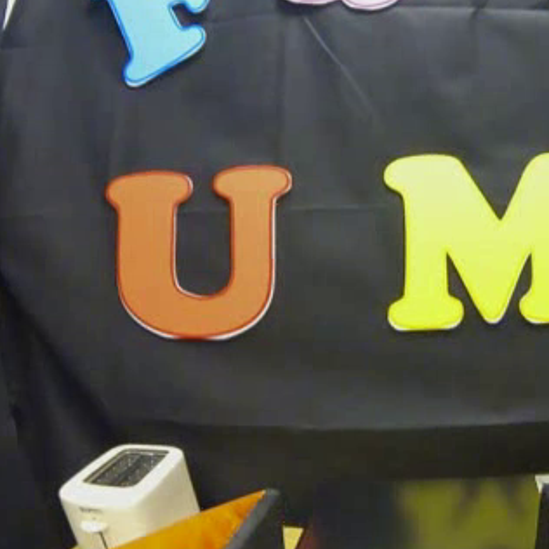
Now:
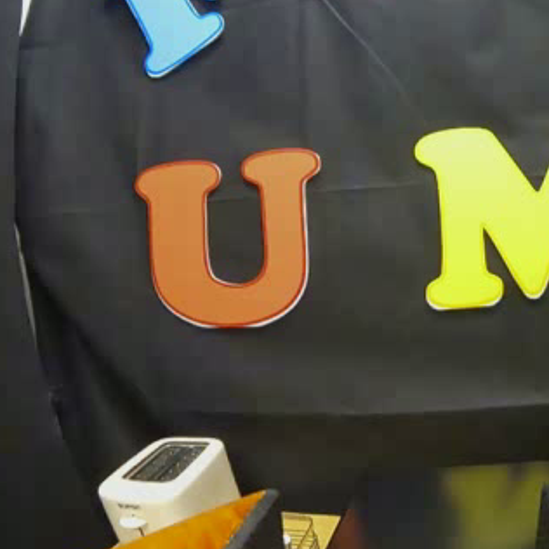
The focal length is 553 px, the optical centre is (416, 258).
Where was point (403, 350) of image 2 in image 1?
[362, 367]
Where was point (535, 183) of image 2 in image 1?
[499, 211]
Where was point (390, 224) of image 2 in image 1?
[355, 245]
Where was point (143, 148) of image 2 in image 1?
[116, 156]
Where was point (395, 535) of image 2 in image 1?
[354, 545]
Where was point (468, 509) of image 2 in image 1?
[422, 522]
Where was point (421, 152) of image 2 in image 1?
[390, 176]
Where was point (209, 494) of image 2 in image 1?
[168, 501]
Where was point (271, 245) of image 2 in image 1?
[238, 260]
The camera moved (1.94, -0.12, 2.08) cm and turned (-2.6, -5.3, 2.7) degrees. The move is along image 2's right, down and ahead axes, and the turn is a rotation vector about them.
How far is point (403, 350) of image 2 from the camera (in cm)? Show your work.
Same point in image 1: (362, 367)
Lens distortion: too large to triangulate
Estimated depth ≈ 72.0 cm
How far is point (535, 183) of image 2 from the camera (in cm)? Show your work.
Same point in image 1: (499, 211)
Lens distortion: too large to triangulate
Estimated depth ≈ 71.9 cm
